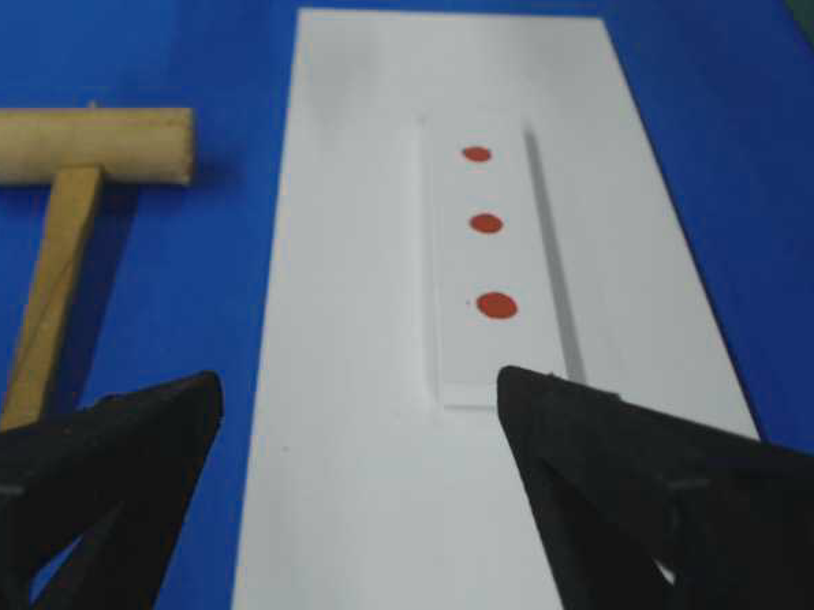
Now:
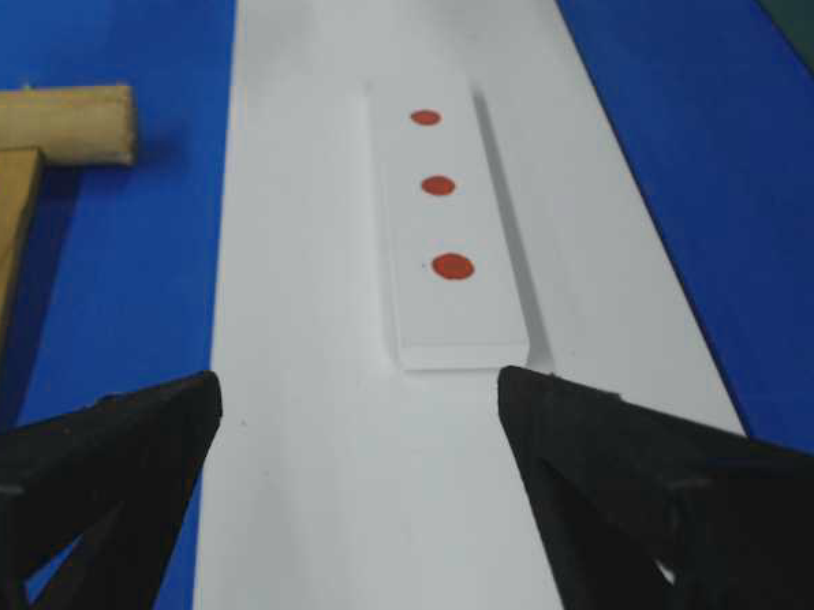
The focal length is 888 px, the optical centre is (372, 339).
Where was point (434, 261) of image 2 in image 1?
[479, 299]
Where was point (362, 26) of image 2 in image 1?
[418, 57]
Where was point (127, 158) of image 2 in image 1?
[184, 180]
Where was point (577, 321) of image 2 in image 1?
[615, 365]
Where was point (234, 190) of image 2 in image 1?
[286, 216]
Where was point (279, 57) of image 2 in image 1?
[336, 85]
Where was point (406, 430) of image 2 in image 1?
[442, 464]
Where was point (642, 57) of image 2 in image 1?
[694, 102]
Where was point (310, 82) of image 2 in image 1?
[365, 111]
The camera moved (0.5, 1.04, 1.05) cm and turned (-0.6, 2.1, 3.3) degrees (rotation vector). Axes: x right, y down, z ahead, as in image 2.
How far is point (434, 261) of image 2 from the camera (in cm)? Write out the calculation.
Match in image 1: (479, 299)
Lens distortion: small
With the camera's turn undone = (479, 299) rotated by (0.6, -2.1, -3.3) degrees = (443, 285)
Parallax in y = 285 − 261 = 24 px
Pixels from centre = 285 − 339 = -54 px
Depth = (focal length × move down − pixels from centre × move ahead) ÷ parallax = (888 × 1.04 − (-54) × 1.05) ÷ 24 = (923.52 − (-56.7)) ÷ 24 = 980.22 ÷ 24 = 40.8 cm
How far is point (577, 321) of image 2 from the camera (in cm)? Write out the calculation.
Match in image 1: (615, 365)
Lens distortion: small
With the camera's turn undone = (615, 365) rotated by (0.6, -2.1, -3.3) degrees = (581, 343)
Parallax in y = 343 − 321 = 22 px
Pixels from centre = 343 − 339 = 4 px
Depth = (focal length × move down − pixels from centre × move ahead) ÷ parallax = (888 × 1.04 − 4 × 1.05) ÷ 22 = (923.52 − 4.2) ÷ 22 = 919.32 ÷ 22 = 41.8 cm
